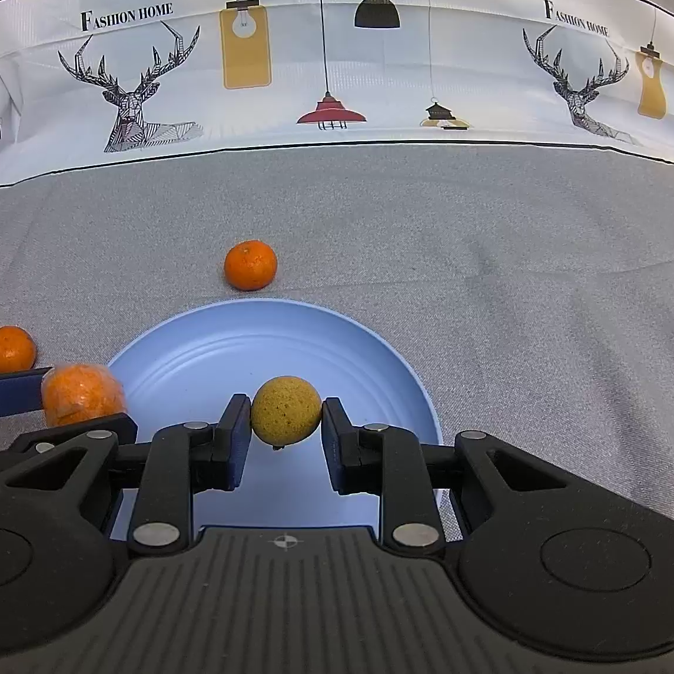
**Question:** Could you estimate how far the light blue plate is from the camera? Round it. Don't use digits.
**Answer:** Twenty-seven centimetres.

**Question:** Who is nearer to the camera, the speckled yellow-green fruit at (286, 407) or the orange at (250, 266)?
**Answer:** The speckled yellow-green fruit.

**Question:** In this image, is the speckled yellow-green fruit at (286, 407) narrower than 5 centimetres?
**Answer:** Yes.

